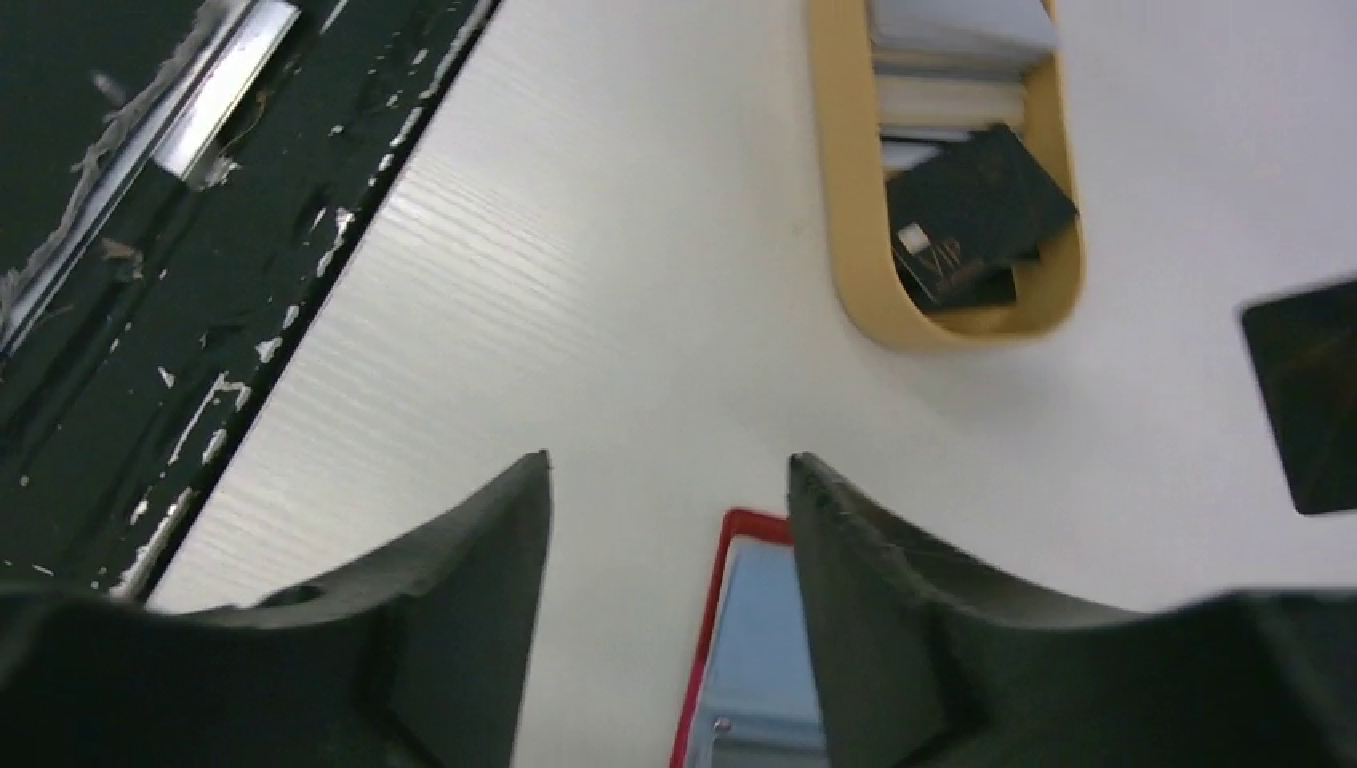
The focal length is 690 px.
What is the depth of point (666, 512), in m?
0.26
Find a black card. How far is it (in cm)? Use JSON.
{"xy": [976, 204], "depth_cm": 27.9}
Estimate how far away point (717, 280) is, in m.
0.28
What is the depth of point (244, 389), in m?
0.22
